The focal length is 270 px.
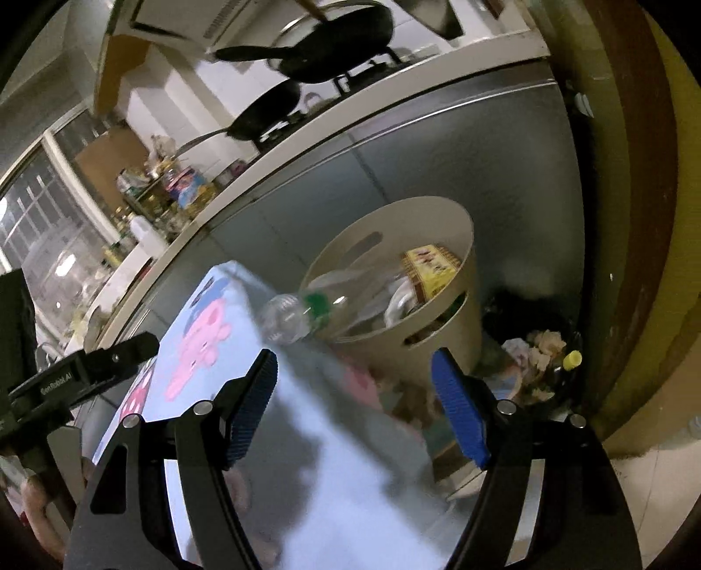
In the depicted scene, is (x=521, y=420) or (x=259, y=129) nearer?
(x=521, y=420)

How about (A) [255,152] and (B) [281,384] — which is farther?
(A) [255,152]

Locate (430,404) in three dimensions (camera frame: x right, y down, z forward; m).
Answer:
(0.107, 0.163, 0.337)

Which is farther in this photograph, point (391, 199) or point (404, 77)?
point (391, 199)

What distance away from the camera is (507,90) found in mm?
247

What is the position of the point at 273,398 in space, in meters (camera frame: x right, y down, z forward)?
(-0.062, 0.086, 0.189)

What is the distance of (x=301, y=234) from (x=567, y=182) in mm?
619

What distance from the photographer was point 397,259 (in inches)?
15.23

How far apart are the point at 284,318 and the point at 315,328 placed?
0.03 m

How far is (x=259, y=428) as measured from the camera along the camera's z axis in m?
0.18

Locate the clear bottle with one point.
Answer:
(291, 317)

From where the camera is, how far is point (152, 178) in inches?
40.09

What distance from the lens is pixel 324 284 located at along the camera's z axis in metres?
0.27

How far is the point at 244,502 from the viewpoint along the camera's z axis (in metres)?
0.14

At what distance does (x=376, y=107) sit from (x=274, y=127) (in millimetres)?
627

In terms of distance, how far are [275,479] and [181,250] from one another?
96.4cm

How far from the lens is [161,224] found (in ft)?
3.41

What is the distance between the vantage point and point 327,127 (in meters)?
0.41
